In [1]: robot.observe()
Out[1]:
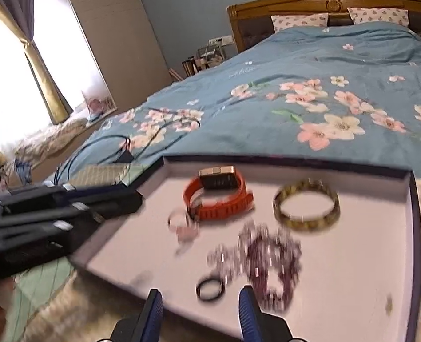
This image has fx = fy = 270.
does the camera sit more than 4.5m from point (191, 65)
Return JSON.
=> {"result": false}
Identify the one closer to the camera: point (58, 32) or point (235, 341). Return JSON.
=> {"result": "point (235, 341)"}
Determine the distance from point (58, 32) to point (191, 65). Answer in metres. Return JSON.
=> {"result_m": 1.38}
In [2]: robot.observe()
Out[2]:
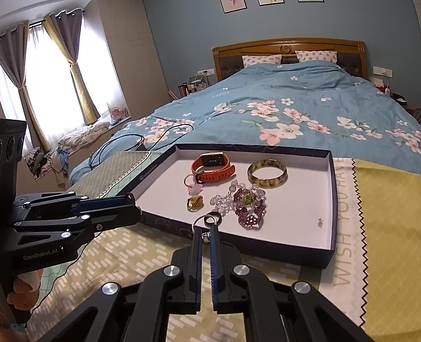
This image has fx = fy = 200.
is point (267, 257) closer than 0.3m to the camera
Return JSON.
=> {"result": true}
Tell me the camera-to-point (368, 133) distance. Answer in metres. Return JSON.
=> {"result_m": 0.53}
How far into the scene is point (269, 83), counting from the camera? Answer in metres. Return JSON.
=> {"result_m": 1.22}
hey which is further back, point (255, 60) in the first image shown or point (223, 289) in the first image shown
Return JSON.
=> {"result": "point (255, 60) in the first image shown"}
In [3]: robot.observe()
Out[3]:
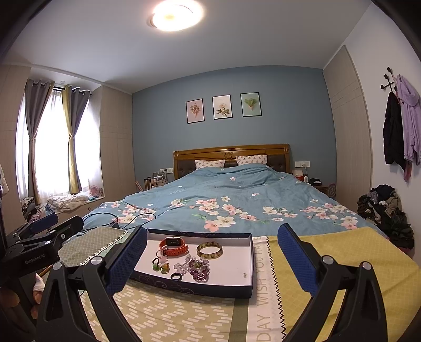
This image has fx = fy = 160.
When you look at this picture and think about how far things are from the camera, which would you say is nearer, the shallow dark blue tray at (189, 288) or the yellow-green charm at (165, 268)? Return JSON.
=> {"result": "shallow dark blue tray"}
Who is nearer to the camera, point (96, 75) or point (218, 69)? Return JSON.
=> {"result": "point (96, 75)"}
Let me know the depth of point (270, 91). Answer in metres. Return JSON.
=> {"result_m": 2.14}
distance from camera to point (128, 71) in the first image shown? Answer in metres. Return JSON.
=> {"result_m": 2.52}
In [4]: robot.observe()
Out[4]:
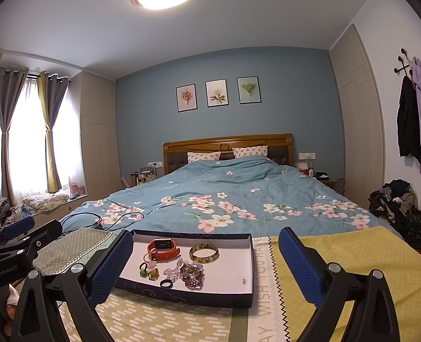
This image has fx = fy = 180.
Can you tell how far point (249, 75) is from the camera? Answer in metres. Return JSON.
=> {"result_m": 2.26}
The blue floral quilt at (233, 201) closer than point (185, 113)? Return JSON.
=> {"result": true}
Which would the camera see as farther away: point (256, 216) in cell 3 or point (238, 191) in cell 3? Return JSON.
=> {"result": "point (238, 191) in cell 3"}
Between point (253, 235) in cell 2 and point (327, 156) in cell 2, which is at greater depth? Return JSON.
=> {"result": "point (327, 156) in cell 2"}
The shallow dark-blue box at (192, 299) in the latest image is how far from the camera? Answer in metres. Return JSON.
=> {"result_m": 0.21}
